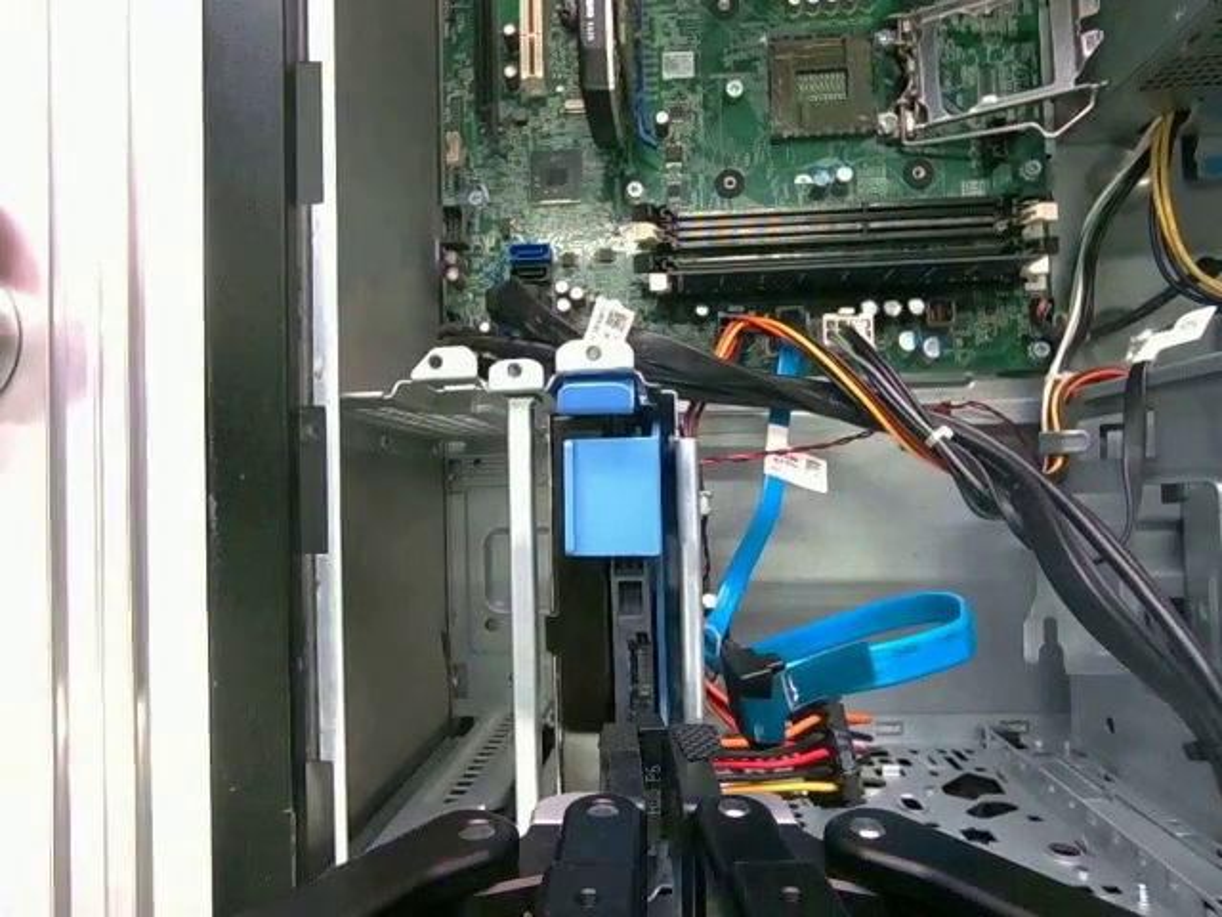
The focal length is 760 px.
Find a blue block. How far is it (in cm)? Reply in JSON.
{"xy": [613, 476], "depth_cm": 16.8}
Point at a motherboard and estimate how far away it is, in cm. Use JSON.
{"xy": [697, 163], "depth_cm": 30.9}
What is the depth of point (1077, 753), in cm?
28.8
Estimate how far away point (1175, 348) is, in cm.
22.0
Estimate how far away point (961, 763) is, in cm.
28.4
